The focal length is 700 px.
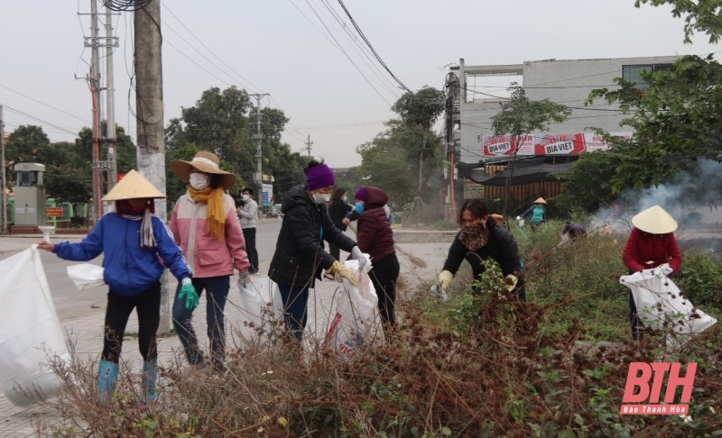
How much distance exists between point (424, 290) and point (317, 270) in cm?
102

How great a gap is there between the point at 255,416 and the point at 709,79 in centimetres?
680

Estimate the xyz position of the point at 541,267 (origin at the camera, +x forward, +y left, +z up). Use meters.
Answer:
(8.11, -2.10, -0.56)

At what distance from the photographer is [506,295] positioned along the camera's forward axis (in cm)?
359

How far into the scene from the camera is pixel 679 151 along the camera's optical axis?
322 inches

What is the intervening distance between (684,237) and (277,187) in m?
59.5

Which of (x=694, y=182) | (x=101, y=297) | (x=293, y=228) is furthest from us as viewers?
(x=694, y=182)

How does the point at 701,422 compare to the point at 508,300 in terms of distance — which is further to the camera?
the point at 508,300

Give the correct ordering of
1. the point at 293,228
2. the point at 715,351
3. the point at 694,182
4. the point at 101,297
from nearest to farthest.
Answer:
the point at 715,351
the point at 293,228
the point at 101,297
the point at 694,182

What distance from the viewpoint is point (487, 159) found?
35344 mm

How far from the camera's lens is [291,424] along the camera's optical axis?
3.01 metres

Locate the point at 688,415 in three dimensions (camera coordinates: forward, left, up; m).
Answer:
(2.73, -1.28, -0.77)

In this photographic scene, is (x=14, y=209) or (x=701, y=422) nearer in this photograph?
(x=701, y=422)

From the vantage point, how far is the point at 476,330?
3.53 meters

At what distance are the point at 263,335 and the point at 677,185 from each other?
15.0 meters

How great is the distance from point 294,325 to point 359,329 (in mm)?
780

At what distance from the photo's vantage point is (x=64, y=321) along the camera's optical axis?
27.6 feet

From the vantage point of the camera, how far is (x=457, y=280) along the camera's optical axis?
8898 millimetres

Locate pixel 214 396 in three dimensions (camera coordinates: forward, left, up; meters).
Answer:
(3.11, 0.66, -0.79)

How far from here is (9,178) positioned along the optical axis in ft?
145

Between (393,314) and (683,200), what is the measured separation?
13.6 metres

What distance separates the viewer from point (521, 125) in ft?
97.4
